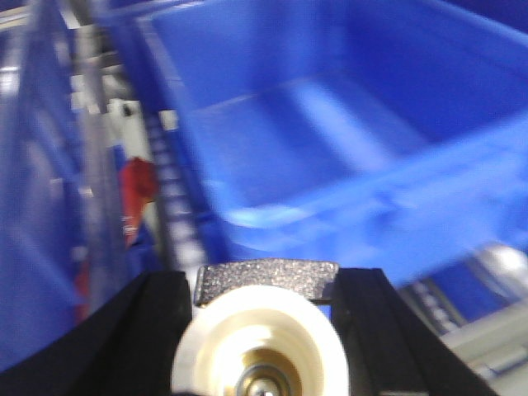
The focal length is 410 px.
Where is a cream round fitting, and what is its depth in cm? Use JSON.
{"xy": [260, 351], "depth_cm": 10.2}
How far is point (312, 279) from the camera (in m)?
0.117
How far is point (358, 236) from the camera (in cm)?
28.7
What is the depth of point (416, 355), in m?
0.076
